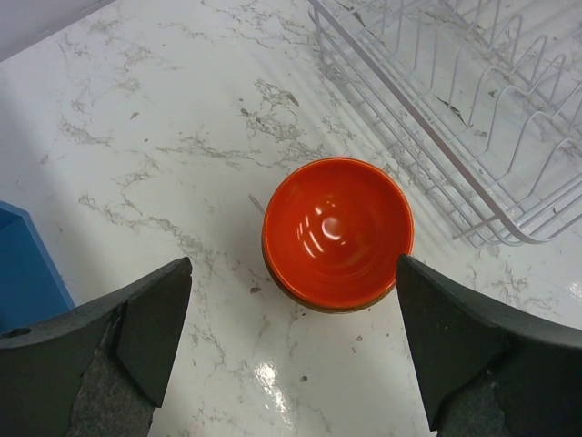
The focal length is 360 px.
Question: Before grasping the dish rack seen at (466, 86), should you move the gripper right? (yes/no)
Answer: Yes.

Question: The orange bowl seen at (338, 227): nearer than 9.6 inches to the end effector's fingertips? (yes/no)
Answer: Yes.

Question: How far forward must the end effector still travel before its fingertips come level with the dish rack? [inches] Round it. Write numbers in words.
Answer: Twelve inches.

